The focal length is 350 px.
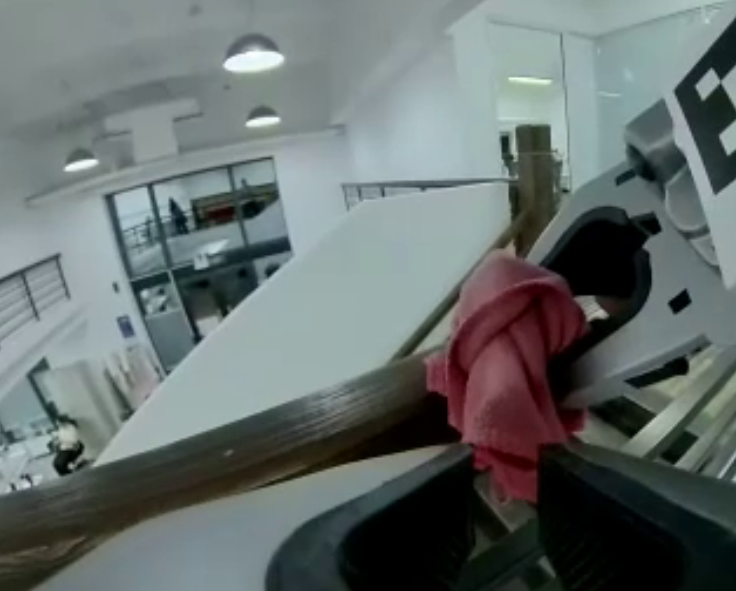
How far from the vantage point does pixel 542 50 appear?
8.909 feet

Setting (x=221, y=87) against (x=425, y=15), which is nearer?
(x=425, y=15)

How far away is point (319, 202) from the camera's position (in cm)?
763.9

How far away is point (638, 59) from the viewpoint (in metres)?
2.260

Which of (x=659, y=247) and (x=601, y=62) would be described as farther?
(x=601, y=62)

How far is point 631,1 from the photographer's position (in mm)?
2037

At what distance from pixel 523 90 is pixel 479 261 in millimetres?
2203

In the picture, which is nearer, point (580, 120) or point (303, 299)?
point (303, 299)

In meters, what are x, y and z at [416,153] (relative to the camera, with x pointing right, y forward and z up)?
(0.466, 3.806, 1.581)

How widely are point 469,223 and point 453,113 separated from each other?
1.532m

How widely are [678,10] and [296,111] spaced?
241.55 inches

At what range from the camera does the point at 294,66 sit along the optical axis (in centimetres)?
575.3

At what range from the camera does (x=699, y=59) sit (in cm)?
6.3

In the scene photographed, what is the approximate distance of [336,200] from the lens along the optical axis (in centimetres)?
765.7

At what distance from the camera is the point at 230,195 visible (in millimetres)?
7527

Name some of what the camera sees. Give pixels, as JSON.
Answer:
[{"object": "rail", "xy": [111, 496]}]

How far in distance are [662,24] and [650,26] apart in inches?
5.39

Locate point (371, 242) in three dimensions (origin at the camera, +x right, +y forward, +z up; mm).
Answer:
(12, 1800, 260)
